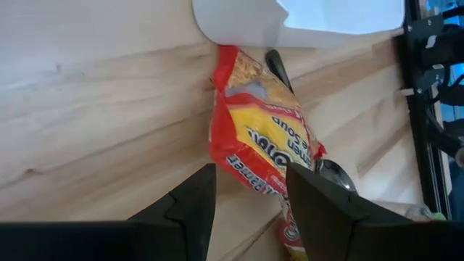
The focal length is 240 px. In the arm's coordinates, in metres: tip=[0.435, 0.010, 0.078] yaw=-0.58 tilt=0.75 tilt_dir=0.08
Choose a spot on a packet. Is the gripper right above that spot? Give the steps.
Packet: at (257, 146)
Spot straight below the gripper: (179, 165)
Gap right in the picture ≈ 0.023 m
Gap up in the picture ≈ 0.014 m
Picture right, in the arm's axes = (cos(yaw), sin(yaw)) = (cos(-0.58), sin(-0.58)) = (0.836, -0.548)
Picture up, in the arm's axes = (-sin(yaw), cos(yaw)) = (0.548, 0.836)
Move = gap right · picture right + gap up · picture up = 0.023 · (0.836, -0.548) + 0.014 · (0.548, 0.836) = (0.027, -0.001) m
Target = tip + move = (0.435, 0.010) + (0.027, -0.001) = (0.462, 0.009) m
Distance to move = √(0.027² + (-0.001)²) = 0.027 m
Lined up (within 0.02 m)? 0.027 ≥ 0.02, so no
